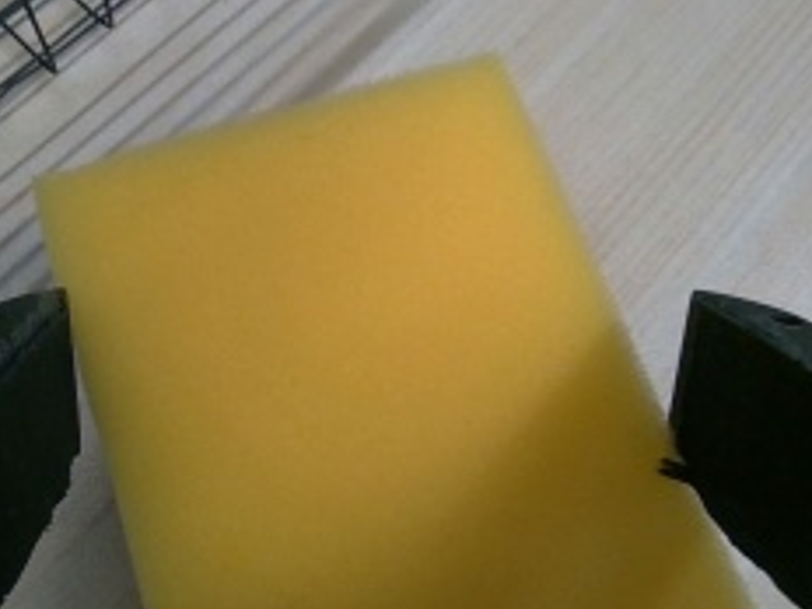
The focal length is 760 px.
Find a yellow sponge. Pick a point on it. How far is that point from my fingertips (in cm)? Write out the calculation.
Where the fingertips would meet: at (372, 330), depth ≈ 11.4 cm
Yellow sponge: at (414, 533), depth ≈ 8.2 cm
Ahead = object depth - fingertip depth = 8.2 - 11.4 = -3.2 cm
Right of the fingertips ≈ 0.2 cm
Down from the fingertips ≈ 2.0 cm
Total distance = √(ahead² + right² + down²) = √((-3.2)² + 0.2² + 2.0²) = 3.8 cm
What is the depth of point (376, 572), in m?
0.08
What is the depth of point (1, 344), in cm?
7.8
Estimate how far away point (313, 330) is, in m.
0.09
